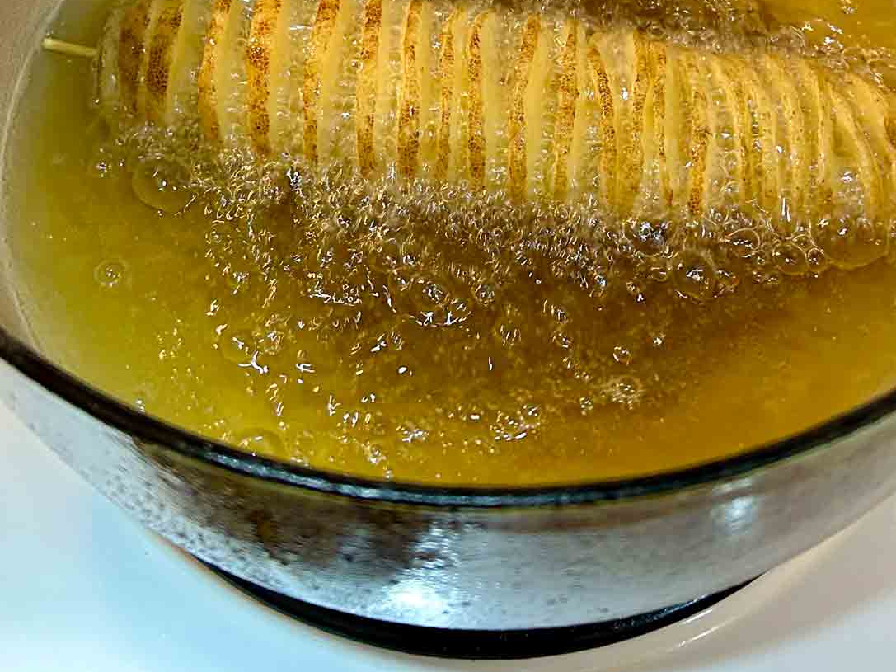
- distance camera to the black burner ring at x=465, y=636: 0.361 meters
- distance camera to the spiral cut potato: 0.424 meters
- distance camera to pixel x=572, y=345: 0.414 meters
